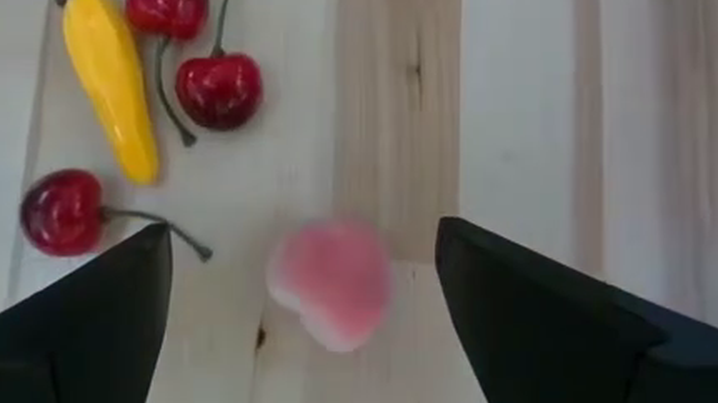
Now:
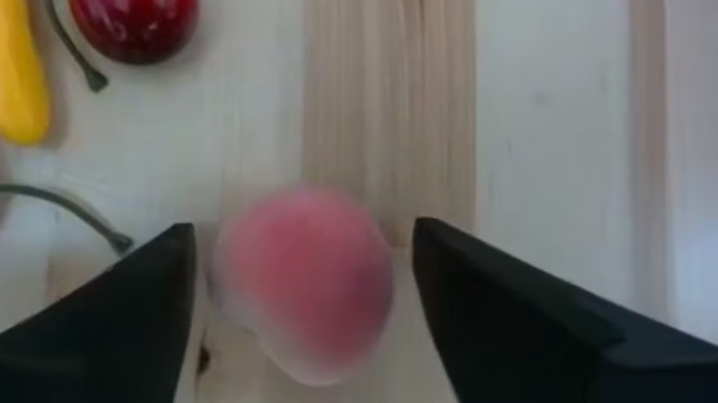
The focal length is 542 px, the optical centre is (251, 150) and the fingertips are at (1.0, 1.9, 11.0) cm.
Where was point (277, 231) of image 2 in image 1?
[313, 245]
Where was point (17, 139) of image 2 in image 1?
[138, 180]
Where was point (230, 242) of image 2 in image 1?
[280, 253]
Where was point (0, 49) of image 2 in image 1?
[129, 119]
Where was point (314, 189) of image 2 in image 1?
[341, 219]
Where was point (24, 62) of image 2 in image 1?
[143, 128]
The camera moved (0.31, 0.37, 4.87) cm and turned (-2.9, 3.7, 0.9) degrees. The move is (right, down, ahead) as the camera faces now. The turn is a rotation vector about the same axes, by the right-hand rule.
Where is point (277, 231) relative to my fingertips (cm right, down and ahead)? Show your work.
Match in image 1: (313, 245)
Lens distortion: small
Without the rotation = (313, 245) rotated by (2.9, -3.7, -0.9) degrees = (279, 216)
Shift in y = 216 - 231 = -15 px
Pixels from centre = 216 - 150 = 66 px
Depth = (focal length · move down - pixels from centre · move ahead) / shift = (542 · 0.37 - 66 · 4.87) / (-15) = (200.54 - 321.42) / (-15) = -120.88 / (-15) = 8.1 cm
Right of the camera = (x - centre x) · depth / focal length = (277 - 251) · 8.1 / 542 = 0.4 cm
Down from the camera = (y - centre y) · depth / focal length = (231 - 150) · 8.1 / 542 = 1.2 cm
Offset = (right, down, depth) - fingertips = (0.4, 1.2, 8.1) - (1.0, 1.9, 11.0) = (-0.6, -0.7, -2.9) cm
Would closing now pinch that exact spot? maybe
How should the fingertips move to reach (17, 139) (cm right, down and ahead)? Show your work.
Match in image 1: (138, 180)
Lens distortion: small
Without the rotation = (138, 180) rotated by (2.9, -3.7, -0.9) degrees = (101, 155)
Shift in x = 101 - 17 = 84 px
Pixels from centre = 101 - 251 = -150 px
Depth = (focal length · move right - pixels from centre · move ahead) / shift = (542 · 0.31 - (-150) · 4.87) / 84 = (168.02 - (-730.5)) / 84 = 898.52 / 84 = 10.7 cm
Right of the camera = (x - centre x) · depth / focal length = (17 - 251) · 10.7 / 542 = -4.6 cm
Down from the camera = (y - centre y) · depth / focal length = (139 - 150) · 10.7 / 542 = -0.2 cm
Offset = (right, down, depth) - fingertips = (-4.6, -0.2, 10.7) - (1.0, 1.9, 11.0) = (-5.6, -2.1, -0.3) cm
Would closing now pinch that exact spot? no
